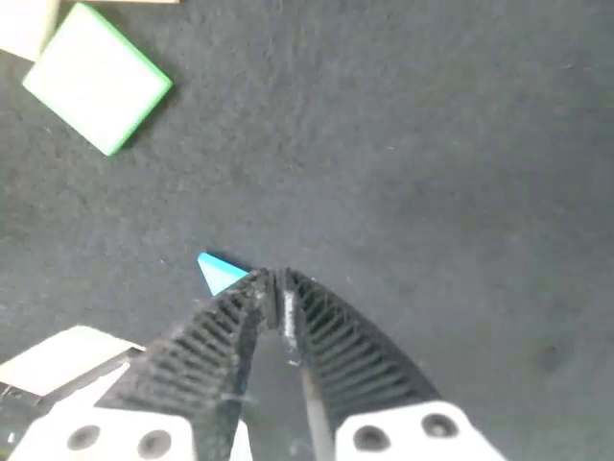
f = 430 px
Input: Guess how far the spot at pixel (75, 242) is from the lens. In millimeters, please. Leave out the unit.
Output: 190
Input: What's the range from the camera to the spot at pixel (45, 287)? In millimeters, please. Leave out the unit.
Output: 198
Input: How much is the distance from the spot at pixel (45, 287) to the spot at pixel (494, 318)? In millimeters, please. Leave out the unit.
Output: 211
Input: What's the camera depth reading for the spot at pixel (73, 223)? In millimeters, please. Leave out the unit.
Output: 186
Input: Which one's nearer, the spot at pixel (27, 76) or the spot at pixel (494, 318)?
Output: spot at pixel (27, 76)
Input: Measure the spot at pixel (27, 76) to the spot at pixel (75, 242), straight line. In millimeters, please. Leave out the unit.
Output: 70
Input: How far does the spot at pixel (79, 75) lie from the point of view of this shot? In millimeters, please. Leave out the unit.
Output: 154
